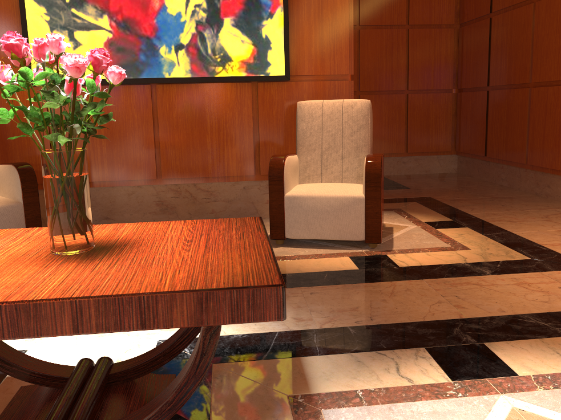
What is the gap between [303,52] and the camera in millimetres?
4007

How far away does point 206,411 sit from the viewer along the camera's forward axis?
1.59m

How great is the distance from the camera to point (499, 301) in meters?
2.38

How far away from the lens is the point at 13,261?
4.45ft

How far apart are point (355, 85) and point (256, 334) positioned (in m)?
4.77

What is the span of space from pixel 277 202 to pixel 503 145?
3272 millimetres

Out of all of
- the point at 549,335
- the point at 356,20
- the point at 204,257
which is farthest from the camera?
the point at 356,20

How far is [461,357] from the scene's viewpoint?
1878 mm

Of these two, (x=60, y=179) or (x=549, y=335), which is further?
(x=549, y=335)

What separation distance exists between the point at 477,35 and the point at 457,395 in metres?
5.25

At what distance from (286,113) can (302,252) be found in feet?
4.47

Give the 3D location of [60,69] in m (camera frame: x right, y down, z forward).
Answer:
(-0.63, -0.40, 1.43)

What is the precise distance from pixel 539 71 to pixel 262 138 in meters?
2.77

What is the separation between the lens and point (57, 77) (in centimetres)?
130

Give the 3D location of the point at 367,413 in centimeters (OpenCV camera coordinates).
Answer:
(26, 61, 156)

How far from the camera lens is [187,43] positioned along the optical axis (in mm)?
3841

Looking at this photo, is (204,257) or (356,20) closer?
(204,257)

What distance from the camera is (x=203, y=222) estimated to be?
1.75 meters

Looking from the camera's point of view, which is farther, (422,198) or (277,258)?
(422,198)

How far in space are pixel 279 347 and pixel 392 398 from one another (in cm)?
51

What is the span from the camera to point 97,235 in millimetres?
1618

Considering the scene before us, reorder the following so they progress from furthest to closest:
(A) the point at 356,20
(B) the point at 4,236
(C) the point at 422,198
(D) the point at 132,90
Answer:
(A) the point at 356,20, (C) the point at 422,198, (D) the point at 132,90, (B) the point at 4,236

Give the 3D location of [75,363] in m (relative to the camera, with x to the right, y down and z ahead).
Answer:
(-0.76, 0.57, 1.91)
